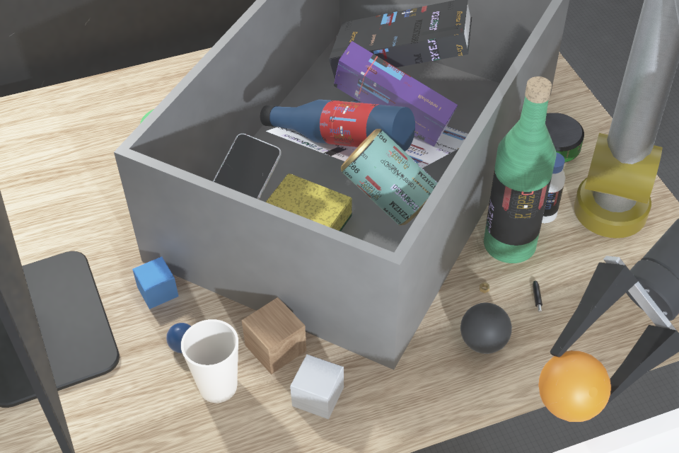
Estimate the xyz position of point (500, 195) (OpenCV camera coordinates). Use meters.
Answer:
(0.215, -0.042, 1.329)

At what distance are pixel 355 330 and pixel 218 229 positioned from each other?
0.218m

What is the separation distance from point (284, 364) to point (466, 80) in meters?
0.627

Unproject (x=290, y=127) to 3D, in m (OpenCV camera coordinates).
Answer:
(-0.069, -0.140, 1.406)

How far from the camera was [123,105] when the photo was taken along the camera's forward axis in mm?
1641

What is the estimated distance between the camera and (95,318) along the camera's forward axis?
1349 millimetres

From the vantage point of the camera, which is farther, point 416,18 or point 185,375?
point 416,18

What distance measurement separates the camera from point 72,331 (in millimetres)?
1335

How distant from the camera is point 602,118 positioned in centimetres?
160.8

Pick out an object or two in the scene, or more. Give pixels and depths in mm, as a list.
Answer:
- plug [537,296]: 1366 mm
- bottle [521,180]: 1288 mm

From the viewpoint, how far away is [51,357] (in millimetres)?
1309

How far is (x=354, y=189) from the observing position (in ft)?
4.950

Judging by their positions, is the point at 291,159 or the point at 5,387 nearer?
the point at 5,387

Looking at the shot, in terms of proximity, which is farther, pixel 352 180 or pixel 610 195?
pixel 610 195

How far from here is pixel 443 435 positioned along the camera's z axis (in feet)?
4.112

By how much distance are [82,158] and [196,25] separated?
0.349 m

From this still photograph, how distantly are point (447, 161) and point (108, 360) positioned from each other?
0.596 metres

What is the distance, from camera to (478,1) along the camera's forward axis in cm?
156.8
